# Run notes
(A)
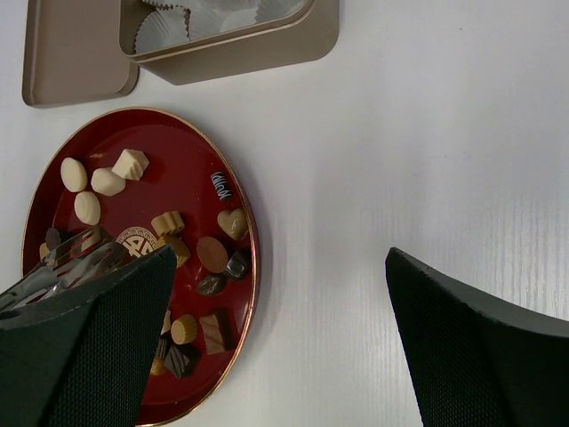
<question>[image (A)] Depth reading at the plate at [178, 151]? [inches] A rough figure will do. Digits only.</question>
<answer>13</answer>
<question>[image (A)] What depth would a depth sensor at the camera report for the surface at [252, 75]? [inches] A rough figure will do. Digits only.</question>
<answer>12</answer>
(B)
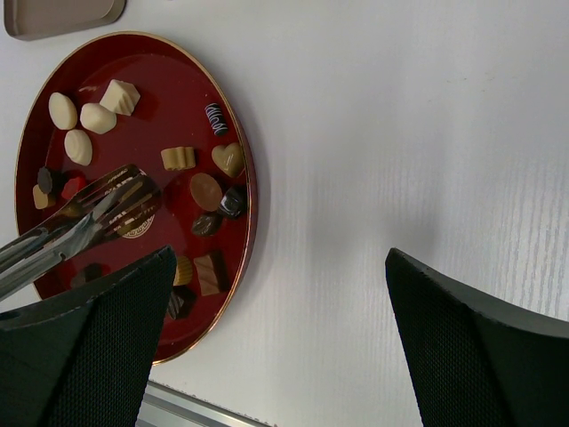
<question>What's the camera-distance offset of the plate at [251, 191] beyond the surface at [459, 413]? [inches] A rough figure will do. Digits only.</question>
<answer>7</answer>
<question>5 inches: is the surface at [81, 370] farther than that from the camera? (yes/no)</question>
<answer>no</answer>
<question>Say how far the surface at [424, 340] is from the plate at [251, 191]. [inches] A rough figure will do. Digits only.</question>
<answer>7</answer>
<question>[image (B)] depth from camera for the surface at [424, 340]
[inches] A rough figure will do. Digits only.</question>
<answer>4</answer>
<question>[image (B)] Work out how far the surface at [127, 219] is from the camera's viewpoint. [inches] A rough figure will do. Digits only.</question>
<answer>11</answer>
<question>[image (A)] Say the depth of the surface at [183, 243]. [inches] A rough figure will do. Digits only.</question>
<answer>13</answer>
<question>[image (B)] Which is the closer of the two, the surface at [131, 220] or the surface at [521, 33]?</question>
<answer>surface at [521, 33]</answer>
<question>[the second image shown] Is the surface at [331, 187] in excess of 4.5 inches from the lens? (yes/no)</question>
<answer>yes</answer>
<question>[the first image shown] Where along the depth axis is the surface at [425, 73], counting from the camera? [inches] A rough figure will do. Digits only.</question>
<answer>10</answer>
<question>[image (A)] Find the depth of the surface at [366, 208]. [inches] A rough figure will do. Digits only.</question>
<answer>11</answer>
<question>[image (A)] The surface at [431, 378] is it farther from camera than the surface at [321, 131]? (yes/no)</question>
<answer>no</answer>
